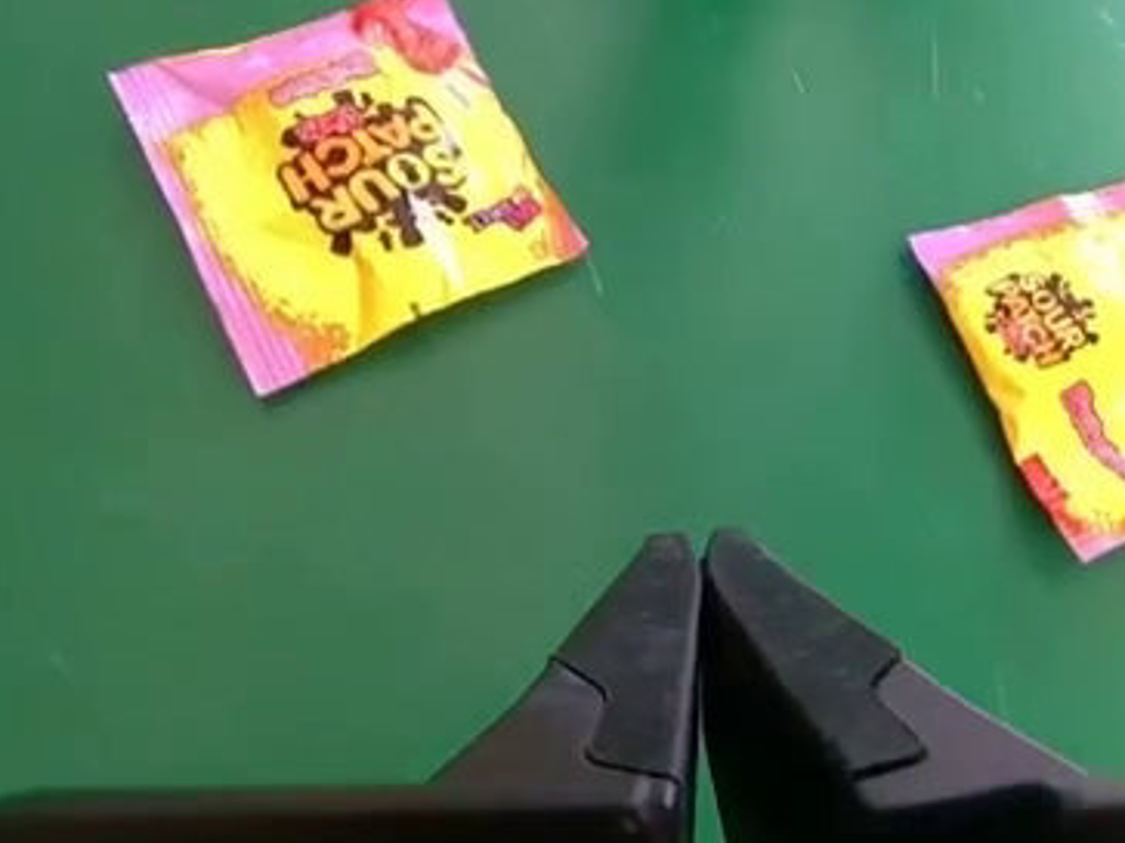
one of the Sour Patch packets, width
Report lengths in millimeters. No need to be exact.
75 millimeters.

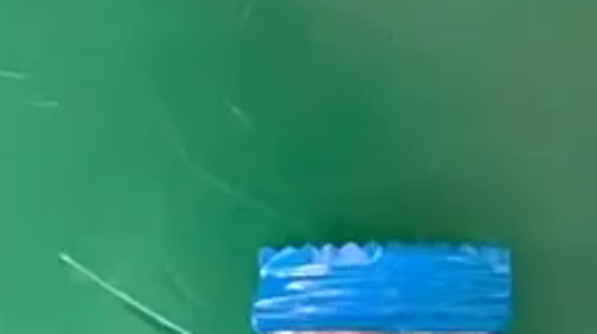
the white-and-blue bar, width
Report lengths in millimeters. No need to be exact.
12 millimeters.

